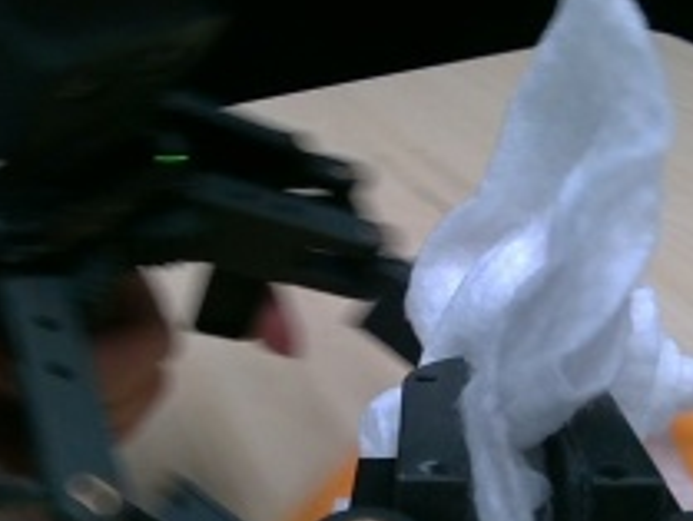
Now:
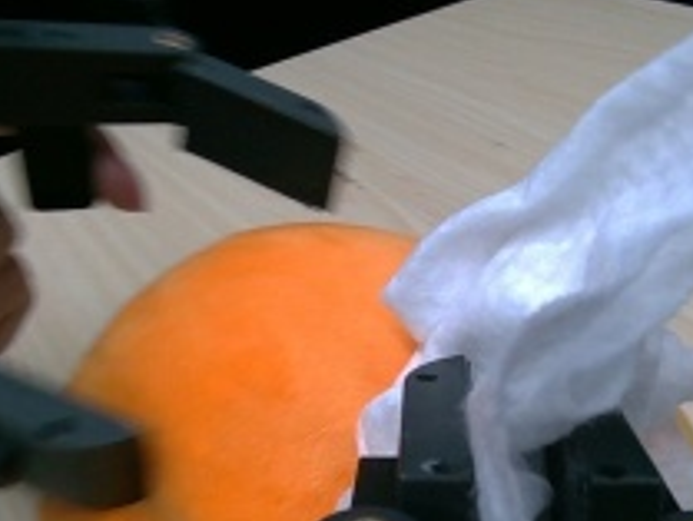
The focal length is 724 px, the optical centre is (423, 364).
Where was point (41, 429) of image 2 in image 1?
moved
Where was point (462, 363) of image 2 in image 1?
moved
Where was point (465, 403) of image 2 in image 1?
moved
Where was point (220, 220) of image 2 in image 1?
hidden
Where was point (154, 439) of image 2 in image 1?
out of view
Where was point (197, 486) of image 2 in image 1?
out of view
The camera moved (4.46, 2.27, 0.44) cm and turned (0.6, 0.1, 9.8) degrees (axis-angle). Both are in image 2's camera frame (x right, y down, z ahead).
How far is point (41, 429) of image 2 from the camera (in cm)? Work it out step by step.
Match in image 1: it moved, so can't triangulate
Depth ≈ 10.6 cm
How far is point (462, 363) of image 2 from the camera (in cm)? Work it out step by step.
Match in image 1: it moved, so can't triangulate
Depth ≈ 9.4 cm
